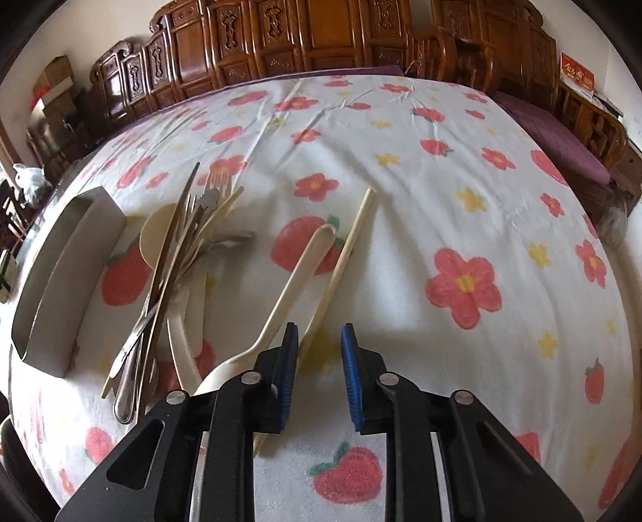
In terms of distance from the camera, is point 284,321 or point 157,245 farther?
point 157,245

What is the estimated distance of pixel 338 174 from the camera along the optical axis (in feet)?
0.660

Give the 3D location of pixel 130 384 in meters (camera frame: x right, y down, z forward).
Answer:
(-0.120, 0.072, 0.110)

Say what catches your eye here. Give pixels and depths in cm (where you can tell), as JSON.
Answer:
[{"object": "cream spoon", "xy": [281, 305], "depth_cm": 13.7}, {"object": "floor", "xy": [630, 241]}, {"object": "single chopstick", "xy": [341, 257], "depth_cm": 15.5}]

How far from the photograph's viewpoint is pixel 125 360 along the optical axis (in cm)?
11.5

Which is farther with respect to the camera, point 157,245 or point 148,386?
point 157,245

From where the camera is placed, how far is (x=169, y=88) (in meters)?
0.887

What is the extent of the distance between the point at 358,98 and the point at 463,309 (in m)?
0.336

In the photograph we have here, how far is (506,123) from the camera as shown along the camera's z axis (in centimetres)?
26.0

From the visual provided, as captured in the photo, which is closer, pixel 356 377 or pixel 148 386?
pixel 356 377

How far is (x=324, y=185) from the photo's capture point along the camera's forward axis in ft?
0.638

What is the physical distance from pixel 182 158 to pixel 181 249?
208 millimetres

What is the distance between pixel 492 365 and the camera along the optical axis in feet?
0.350

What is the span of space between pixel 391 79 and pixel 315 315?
1.570 ft

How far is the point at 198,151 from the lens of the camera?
26.9 cm

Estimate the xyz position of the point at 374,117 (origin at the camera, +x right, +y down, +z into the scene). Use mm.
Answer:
(68, -193, 261)

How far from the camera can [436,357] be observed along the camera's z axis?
4.56 inches

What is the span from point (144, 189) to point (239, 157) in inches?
5.49
